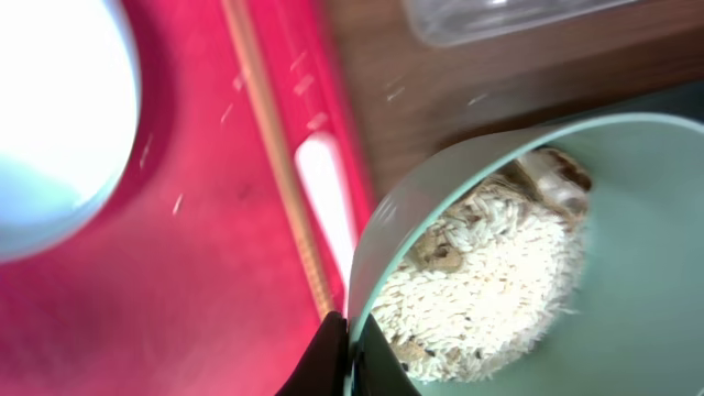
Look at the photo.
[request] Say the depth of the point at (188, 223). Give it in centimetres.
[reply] It's about 22.9 centimetres away.
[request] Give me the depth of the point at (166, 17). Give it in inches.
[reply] Around 8.2 inches.
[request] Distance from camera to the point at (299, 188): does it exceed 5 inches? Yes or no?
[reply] yes
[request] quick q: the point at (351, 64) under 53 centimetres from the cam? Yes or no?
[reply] yes
